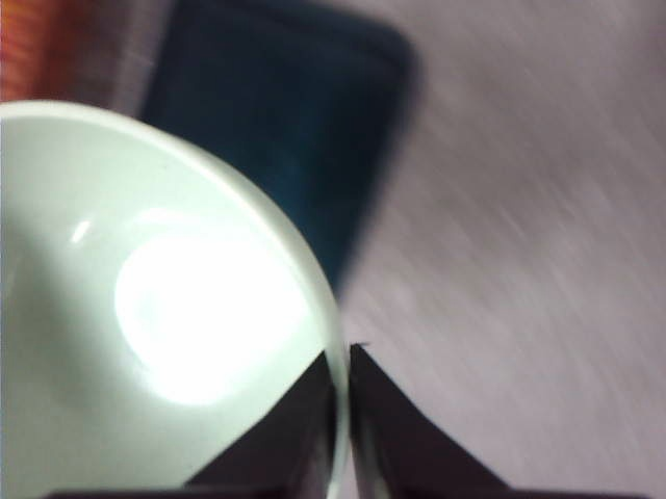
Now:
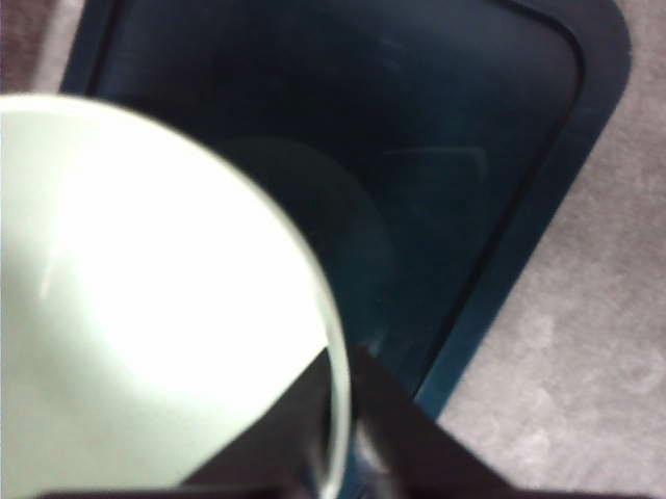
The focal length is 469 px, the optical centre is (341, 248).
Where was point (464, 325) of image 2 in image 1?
[361, 222]
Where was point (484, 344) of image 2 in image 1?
[375, 235]
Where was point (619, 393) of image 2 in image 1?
[448, 257]
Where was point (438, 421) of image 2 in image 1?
[353, 283]
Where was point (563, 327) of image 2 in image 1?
[415, 222]
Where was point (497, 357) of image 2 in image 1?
[382, 242]
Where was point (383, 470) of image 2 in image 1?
on the gripper
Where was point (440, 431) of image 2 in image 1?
on the gripper
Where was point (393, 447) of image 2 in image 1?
on the gripper
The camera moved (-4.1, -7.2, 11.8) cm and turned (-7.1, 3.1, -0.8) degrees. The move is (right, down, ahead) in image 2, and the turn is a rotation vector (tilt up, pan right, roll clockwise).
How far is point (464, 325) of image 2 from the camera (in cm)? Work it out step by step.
Match in image 1: (361, 222)
Lens distortion: small
Corrected for the turn = (361, 222) rotated by (7.1, -3.1, 0.8) degrees = (336, 163)
Shift in y = 163 - 325 = -162 px
Pixels from centre = 163 - 248 = -85 px
Depth = (focal length · move down - pixels from centre · move ahead) / shift = (469 · (-7.2) - (-85) · 11.8) / (-162) = (-3376.8 - (-1003)) / (-162) = -2373.8 / (-162) = 14.7 cm
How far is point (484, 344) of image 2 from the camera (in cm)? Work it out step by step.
Match in image 1: (375, 235)
Lens distortion: small
Corrected for the turn = (375, 235) rotated by (7.1, -3.1, 0.8) degrees = (350, 177)
Shift in y = 177 - 344 = -167 px
Pixels from centre = 177 - 248 = -71 px
Depth = (focal length · move down - pixels from centre · move ahead) / shift = (469 · (-7.2) - (-71) · 11.8) / (-167) = (-3376.8 - (-837.8)) / (-167) = -2539 / (-167) = 15.2 cm
